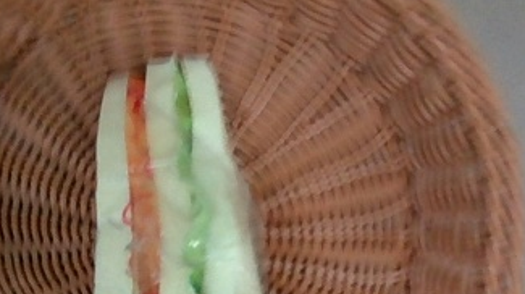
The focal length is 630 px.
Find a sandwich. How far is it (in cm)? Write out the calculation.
Position in the image: (180, 247)
Opposite edges: (96, 255), (253, 231)
Size in pixels = √((253 - 96)² + (255 - 231)²) = 159 px
Physical size ≈ 5.6 cm
Distance from the camera = focal length · physical size / size in pixels = 630 · 5.6 / 159 = 22.2 cm
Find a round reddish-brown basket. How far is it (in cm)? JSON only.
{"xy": [401, 199], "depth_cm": 29.3}
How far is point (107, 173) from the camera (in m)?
0.23
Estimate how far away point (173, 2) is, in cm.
27.4
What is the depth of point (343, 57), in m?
0.28
